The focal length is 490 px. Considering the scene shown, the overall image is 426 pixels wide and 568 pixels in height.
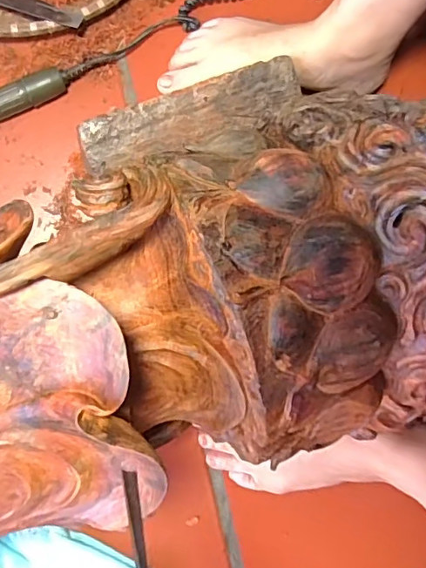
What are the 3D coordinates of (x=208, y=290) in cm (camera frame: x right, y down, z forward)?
(-0.3, 0.2, 25.8)

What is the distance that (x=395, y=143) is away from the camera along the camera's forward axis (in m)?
0.272

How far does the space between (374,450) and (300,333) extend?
186 millimetres

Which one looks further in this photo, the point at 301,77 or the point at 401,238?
the point at 301,77

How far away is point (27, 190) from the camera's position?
44.2 centimetres

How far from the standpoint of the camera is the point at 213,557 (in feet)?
1.518

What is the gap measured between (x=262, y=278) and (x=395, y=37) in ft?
0.899

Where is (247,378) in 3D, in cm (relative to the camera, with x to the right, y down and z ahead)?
(1.6, 4.6, 27.0)

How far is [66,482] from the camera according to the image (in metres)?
0.270

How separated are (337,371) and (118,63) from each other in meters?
0.355

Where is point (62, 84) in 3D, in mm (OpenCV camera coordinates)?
(-142, -190, 431)

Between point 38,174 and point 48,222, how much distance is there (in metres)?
0.048

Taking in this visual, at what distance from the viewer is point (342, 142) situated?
11.03 inches

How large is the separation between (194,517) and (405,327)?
26.9cm

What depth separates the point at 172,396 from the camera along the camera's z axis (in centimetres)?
30.4

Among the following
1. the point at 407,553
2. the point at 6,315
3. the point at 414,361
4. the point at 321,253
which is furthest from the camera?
the point at 407,553

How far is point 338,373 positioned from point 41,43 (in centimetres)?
40.2

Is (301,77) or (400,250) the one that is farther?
(301,77)

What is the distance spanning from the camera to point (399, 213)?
0.874ft

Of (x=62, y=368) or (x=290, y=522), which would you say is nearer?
(x=62, y=368)

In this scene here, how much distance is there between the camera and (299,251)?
0.258 m

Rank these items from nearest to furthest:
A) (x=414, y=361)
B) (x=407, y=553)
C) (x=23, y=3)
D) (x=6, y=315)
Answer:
1. (x=6, y=315)
2. (x=414, y=361)
3. (x=23, y=3)
4. (x=407, y=553)

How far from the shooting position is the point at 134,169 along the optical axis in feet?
0.904
